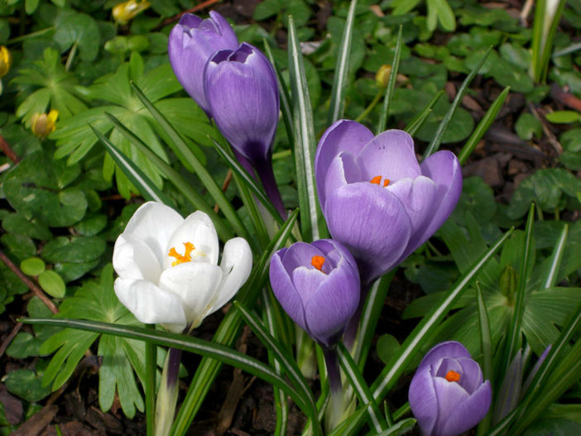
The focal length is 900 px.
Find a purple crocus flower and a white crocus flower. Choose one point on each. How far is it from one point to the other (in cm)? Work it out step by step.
Purple crocus flower: pixel (246, 108), depth ≈ 32.0 cm
White crocus flower: pixel (175, 266), depth ≈ 29.4 cm
Offset across the image ≈ 5.9 cm
Depth offset = 32.0 - 29.4 = 2.6 cm
Distance = √(offset across the image² + depth offset²) = √(5.9² + 2.6²) = 6.4 cm
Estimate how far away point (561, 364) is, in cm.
32.1
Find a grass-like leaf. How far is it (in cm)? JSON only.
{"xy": [304, 143], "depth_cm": 36.3}
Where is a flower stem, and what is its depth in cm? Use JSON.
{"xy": [333, 390], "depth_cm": 33.0}
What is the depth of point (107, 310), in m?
0.38
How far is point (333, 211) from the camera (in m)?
0.28
